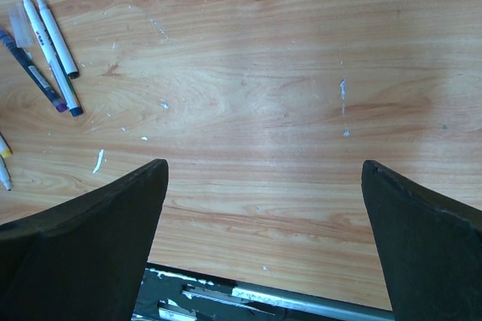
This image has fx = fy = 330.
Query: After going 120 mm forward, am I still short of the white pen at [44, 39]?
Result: Yes.
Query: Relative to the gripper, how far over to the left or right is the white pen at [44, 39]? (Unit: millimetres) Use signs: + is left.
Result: 214
